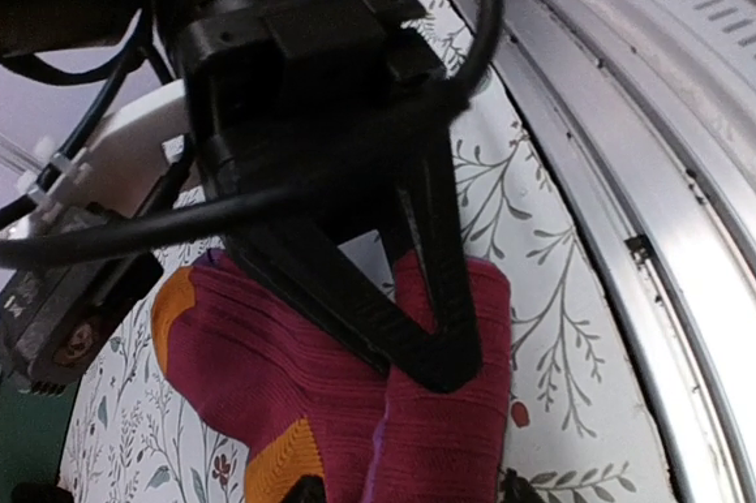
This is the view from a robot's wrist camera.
Going from the top of the image toward the bottom, which do you get to later: the metal rail at (674, 266) or the short roll at (433, 474)?
=> the short roll
If a text caption were centered exactly between the short roll at (433, 474) and the metal rail at (674, 266), on which side of the caption would the short roll at (433, 474) be: right or left?
=> left
To make the short roll at (433, 474) bump the metal rail at (674, 266) by a sideways shove, should the shove go rightward or leftward, as the camera sees it?
=> rightward
